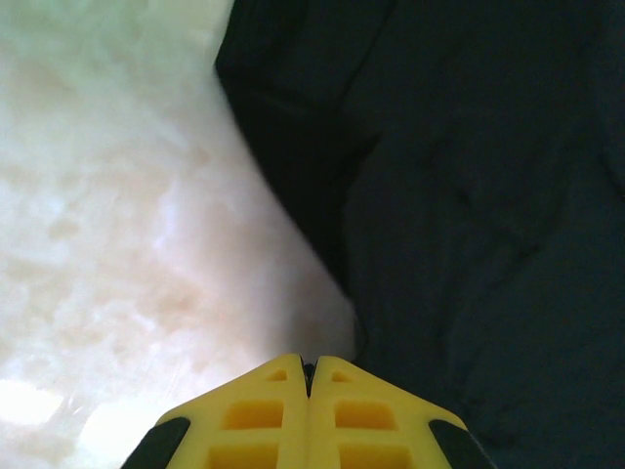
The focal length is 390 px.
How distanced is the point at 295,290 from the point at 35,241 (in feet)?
0.454

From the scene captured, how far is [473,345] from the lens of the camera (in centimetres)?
27.8

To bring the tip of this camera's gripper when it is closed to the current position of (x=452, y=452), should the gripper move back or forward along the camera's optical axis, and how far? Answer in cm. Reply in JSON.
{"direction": "back", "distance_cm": 3.8}

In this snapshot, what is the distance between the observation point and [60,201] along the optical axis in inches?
7.51

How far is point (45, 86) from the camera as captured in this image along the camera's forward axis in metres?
0.187

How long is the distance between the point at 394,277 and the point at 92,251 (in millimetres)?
179

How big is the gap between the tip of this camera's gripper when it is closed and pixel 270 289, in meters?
0.137

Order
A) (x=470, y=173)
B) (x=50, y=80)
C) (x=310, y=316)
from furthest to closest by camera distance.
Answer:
(x=470, y=173) → (x=310, y=316) → (x=50, y=80)

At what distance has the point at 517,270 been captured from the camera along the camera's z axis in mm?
285

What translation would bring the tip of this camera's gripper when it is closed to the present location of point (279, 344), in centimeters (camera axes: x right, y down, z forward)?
(-1.7, 3.0, 13.8)

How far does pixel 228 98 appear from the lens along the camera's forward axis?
0.215 meters

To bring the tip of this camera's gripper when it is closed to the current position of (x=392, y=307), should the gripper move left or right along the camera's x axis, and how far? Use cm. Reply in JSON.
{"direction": "right", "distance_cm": 5.6}

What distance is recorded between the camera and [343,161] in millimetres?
239

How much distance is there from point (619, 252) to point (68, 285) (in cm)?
40.9

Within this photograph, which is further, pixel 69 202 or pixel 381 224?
pixel 381 224

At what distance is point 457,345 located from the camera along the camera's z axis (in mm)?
274

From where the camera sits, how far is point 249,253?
224mm

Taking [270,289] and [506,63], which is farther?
[506,63]

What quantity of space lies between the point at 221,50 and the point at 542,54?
0.785 feet

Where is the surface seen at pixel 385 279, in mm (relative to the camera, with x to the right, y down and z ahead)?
(52, 28, 252)

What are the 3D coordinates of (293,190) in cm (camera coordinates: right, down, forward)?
(-0.7, -2.8, 23.0)

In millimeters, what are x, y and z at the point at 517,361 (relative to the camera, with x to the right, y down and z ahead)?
(162, 95, 293)

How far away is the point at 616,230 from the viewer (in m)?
0.322

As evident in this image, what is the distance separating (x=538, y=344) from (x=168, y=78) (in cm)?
32.1

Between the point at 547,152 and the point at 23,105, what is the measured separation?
13.32 inches

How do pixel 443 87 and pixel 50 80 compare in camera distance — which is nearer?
pixel 50 80

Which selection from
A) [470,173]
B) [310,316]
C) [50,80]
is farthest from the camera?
[470,173]
